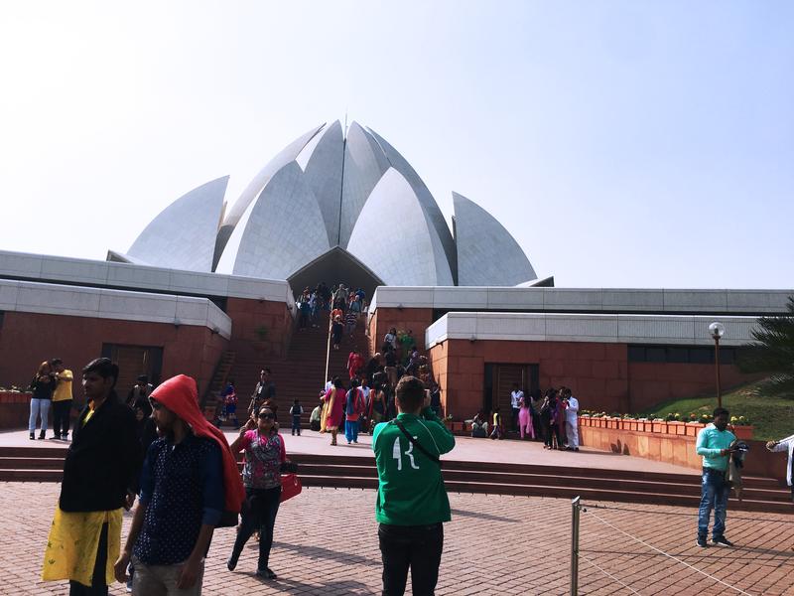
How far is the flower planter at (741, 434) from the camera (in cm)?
839.1
